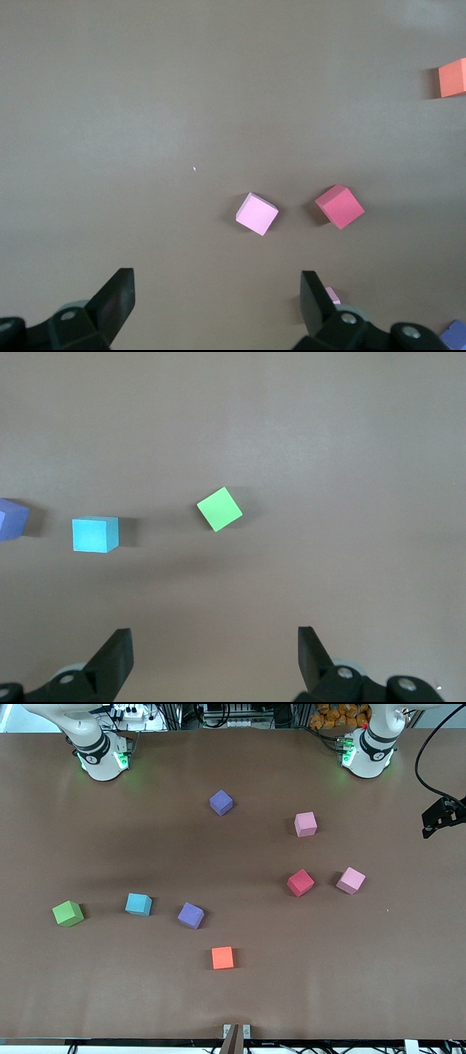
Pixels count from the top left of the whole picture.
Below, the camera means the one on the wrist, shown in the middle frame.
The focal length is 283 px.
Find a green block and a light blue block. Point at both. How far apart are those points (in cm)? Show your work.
Green block: pixel (219, 508), depth ~ 49.9 cm
Light blue block: pixel (94, 534), depth ~ 50.4 cm
Gap across the image ~ 22.9 cm
Depth gap = 50.4 - 49.9 = 0.5 cm
Distance = sqrt(gap across the image**2 + depth gap**2) = sqrt(22.9**2 + 0.5**2) = 22.9 cm
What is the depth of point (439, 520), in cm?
56.5
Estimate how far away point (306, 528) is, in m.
0.57
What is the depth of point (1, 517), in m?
0.49
